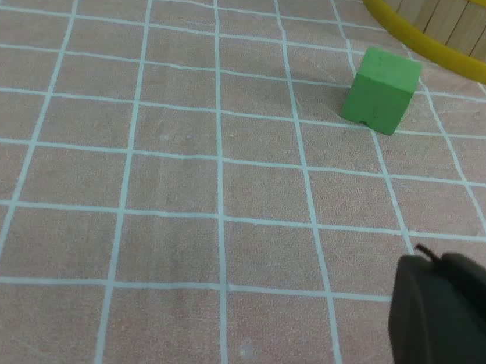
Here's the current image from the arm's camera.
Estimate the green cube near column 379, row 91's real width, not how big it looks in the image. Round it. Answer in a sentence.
The green cube near column 379, row 91 has a width of 3 centimetres.

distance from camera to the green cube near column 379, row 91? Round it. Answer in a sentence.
The camera sees the green cube near column 379, row 91 at a depth of 31 centimetres.

